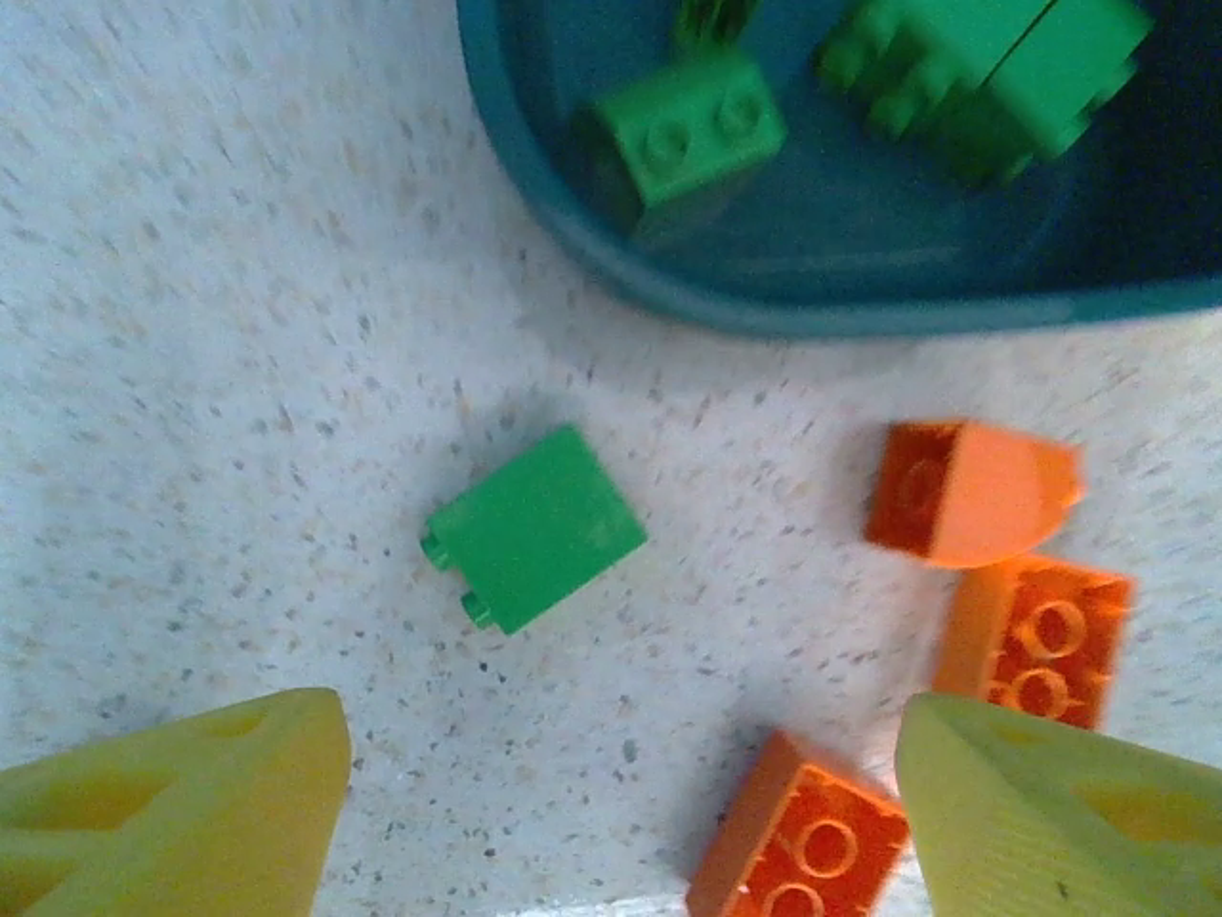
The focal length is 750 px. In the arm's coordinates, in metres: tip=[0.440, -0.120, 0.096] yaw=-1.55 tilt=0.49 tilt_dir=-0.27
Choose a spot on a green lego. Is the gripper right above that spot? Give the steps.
Green lego: pixel (545, 524)
Where the gripper would land: (569, 599)
Offset right in the picture ≈ -0.007 m
Offset up in the picture ≈ 0.020 m
Picture right, in the arm's axes = (cos(yaw), sin(yaw)) = (cos(-1.55), sin(-1.55)) = (0.021, -1.000)
Picture up, in the arm's axes = (-sin(yaw), cos(yaw)) = (1.000, 0.021)
Move = offset right * picture right + offset up * picture up = -0.007 * (0.021, -1.000) + 0.020 * (1.000, 0.021) = (0.020, 0.007) m
New position = tip + move = (0.440, -0.120) + (0.020, 0.007) = (0.460, -0.113) m
Length of the move = sqrt(0.020^2 + 0.007^2) = 0.021 m
Lined up (within 0.02 m)? 0.021 >= 0.02, so no
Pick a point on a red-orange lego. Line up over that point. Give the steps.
Red-orange lego: pixel (969, 495)
Where the gripper would land: (569, 599)
Offset right in the picture ≈ 0.082 m
Offset up in the picture ≈ 0.026 m
Picture right, in the arm's axes = (cos(yaw), sin(yaw)) = (cos(-1.55), sin(-1.55)) = (0.021, -1.000)
Picture up, in the arm's axes = (-sin(yaw), cos(yaw)) = (1.000, 0.021)
Move = offset right * picture right + offset up * picture up = 0.082 * (0.021, -1.000) + 0.026 * (1.000, 0.021) = (0.028, -0.081) m
New position = tip + move = (0.440, -0.120) + (0.028, -0.081) = (0.468, -0.201) m
Length of the move = sqrt(0.028^2 + (-0.081)^2) = 0.086 m
Already lined up (within 0.02 m)? 0.086 >= 0.02, so no
